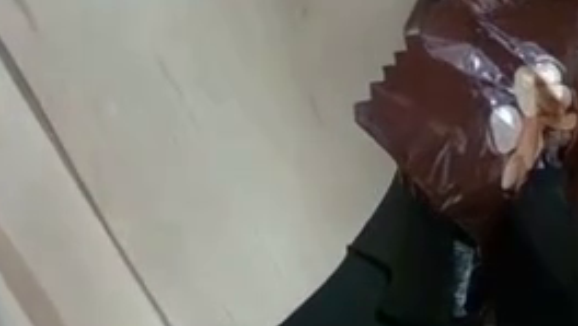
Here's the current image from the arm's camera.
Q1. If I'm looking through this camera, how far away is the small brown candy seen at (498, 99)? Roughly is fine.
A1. 0.08 meters

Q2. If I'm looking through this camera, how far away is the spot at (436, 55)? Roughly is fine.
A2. 0.09 meters

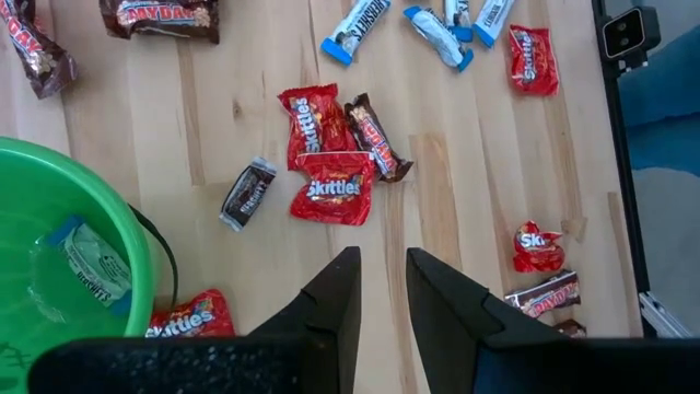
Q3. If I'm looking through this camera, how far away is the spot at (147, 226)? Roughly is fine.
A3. 0.31 meters

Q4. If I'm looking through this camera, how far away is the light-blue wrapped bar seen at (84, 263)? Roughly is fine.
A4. 0.28 meters

